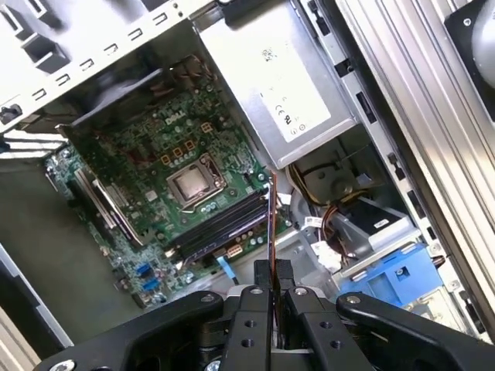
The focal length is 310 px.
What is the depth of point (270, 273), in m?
0.150
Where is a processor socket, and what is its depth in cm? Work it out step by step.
Pixel: (199, 181)
Endpoints: (175, 196), (217, 168)
Apparent size = √((217 - 175)² + (196 - 168)²) = 50 px
Actual size ≈ 6.7 cm
Depth = focal length × actual size / apparent size = 310 × 6.7 / 50 = 41.5 cm
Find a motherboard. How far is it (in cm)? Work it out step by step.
Pixel: (165, 185)
Endpoints: (88, 228), (247, 140)
Apparent size = √((247 - 88)² + (228 - 140)²) = 182 px
Actual size ≈ 24.4 cm
Depth = focal length × actual size / apparent size = 310 × 24.4 / 182 = 41.6 cm
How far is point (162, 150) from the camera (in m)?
0.399
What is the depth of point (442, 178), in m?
0.421
